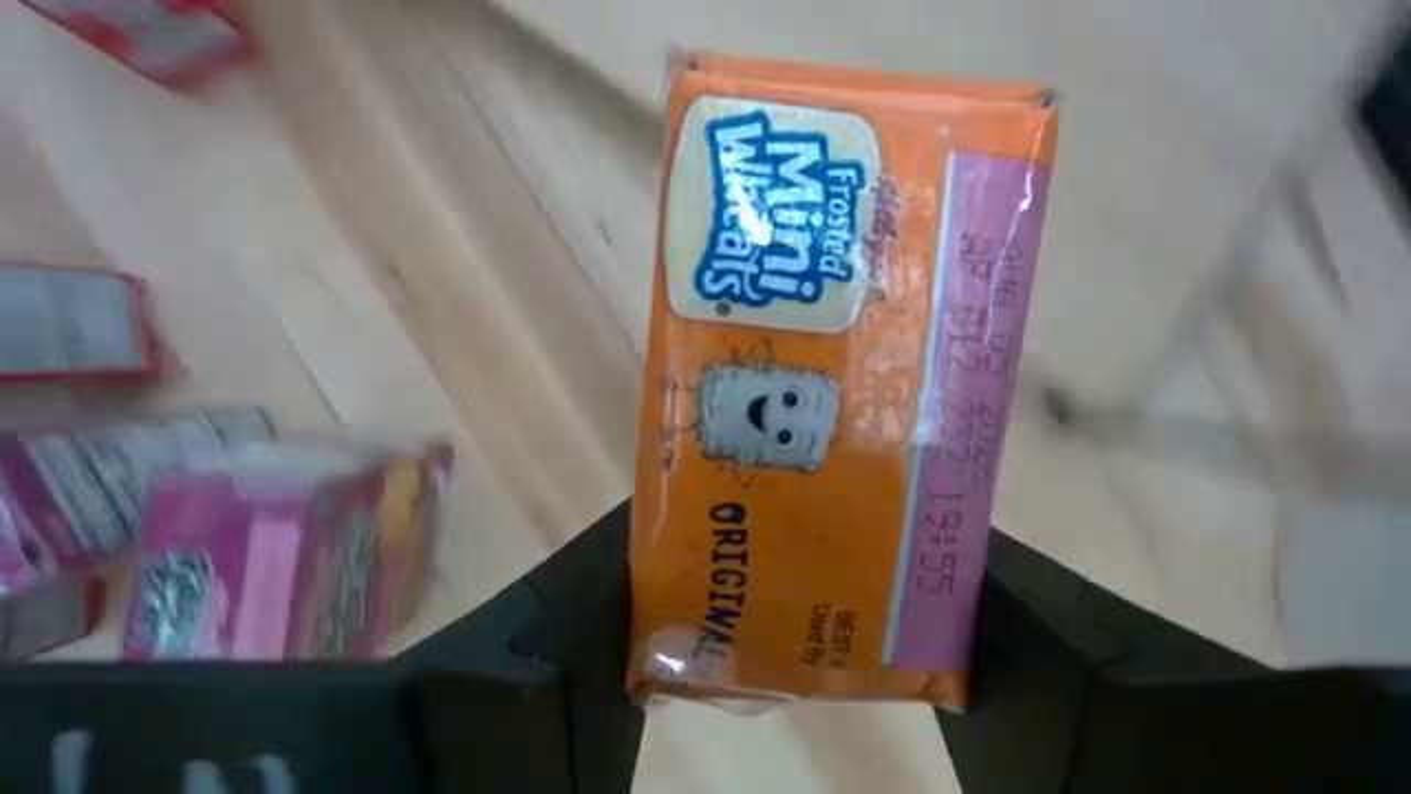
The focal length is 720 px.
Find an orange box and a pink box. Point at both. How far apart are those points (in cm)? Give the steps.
Orange box: at (854, 179), depth ~ 6.9 cm
Pink box: at (292, 521), depth ~ 18.2 cm
Offset in the image plane ~ 13.2 cm
Depth offset = 18.2 - 6.9 = 11.3 cm
Straight-line distance = sqrt(offset in the image plane**2 + depth offset**2) = sqrt(13.2**2 + 11.3**2) = 17.4 cm
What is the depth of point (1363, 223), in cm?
30.6
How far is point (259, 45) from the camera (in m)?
0.294
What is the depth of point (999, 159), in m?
0.069
